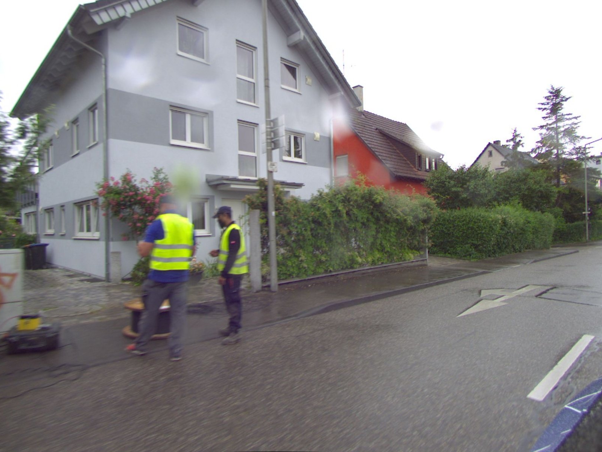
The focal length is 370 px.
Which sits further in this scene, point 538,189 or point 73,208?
point 538,189

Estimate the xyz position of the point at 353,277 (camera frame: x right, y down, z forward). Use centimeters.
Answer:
(137, 130, 991)

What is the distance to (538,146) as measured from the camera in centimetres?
3844

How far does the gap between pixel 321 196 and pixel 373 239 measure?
7.46 ft

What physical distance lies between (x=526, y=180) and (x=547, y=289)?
55.3 ft

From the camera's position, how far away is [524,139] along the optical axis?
3682cm

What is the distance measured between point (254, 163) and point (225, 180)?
9.16 feet

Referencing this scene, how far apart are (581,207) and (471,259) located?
2748cm

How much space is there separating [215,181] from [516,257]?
13.0 meters

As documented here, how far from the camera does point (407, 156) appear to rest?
24.0 meters

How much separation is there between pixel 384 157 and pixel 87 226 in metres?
15.6

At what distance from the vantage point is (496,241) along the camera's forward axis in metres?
16.4

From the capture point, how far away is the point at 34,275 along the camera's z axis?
12.1 meters

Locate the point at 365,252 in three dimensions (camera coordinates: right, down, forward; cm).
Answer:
(179, 72, 1060)

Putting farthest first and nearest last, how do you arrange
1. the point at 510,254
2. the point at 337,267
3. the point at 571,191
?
the point at 571,191 > the point at 510,254 > the point at 337,267

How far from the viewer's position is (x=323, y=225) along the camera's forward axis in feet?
30.8

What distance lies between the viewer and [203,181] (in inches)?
492

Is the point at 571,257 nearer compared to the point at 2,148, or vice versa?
the point at 2,148

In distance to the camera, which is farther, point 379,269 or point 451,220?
point 451,220

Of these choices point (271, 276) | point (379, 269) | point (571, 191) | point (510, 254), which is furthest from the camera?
point (571, 191)

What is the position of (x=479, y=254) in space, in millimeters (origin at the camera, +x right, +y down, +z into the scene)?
(7540, 1137, 16364)

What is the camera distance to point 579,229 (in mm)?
33490

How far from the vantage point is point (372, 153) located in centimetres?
2185
